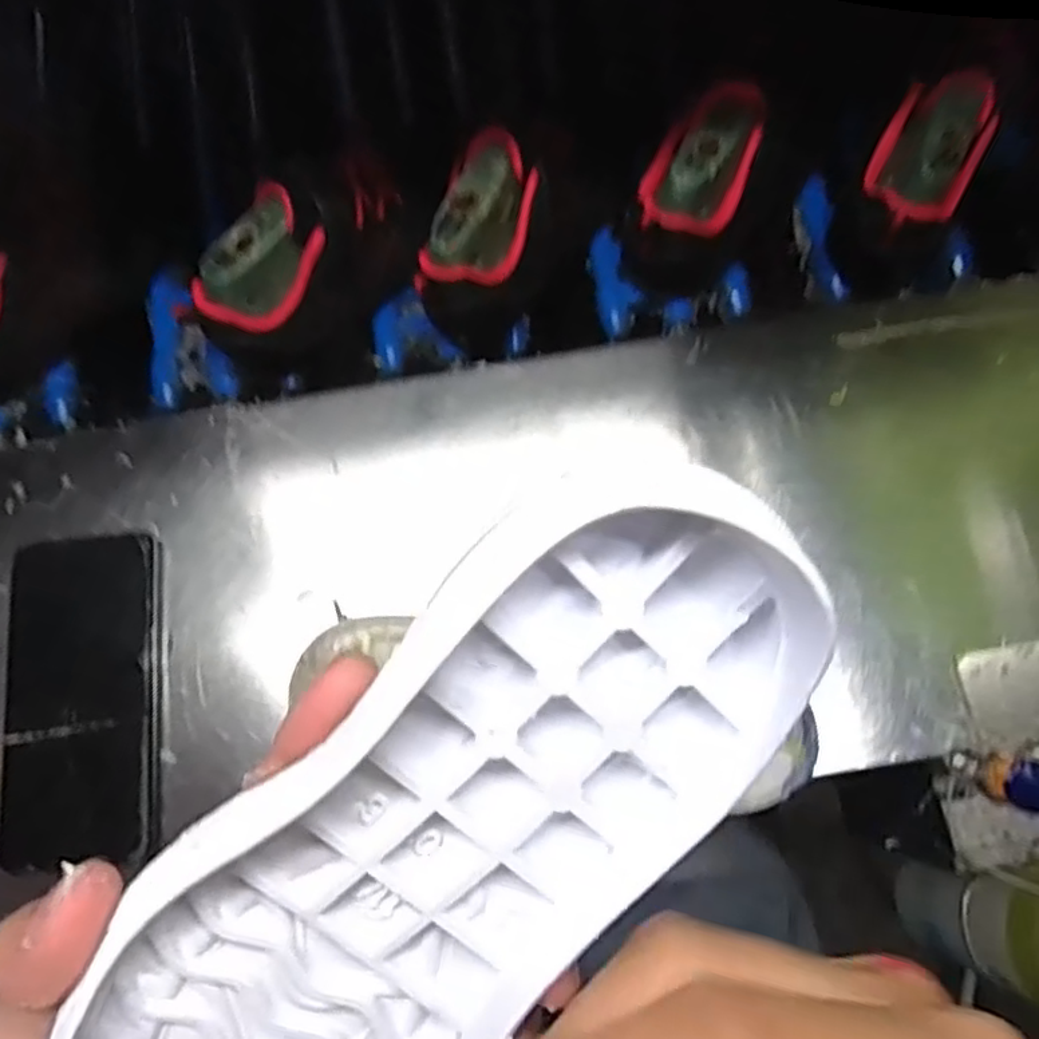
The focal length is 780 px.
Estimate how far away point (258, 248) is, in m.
0.409
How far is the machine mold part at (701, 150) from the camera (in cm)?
43.0
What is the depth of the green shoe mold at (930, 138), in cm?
42.5
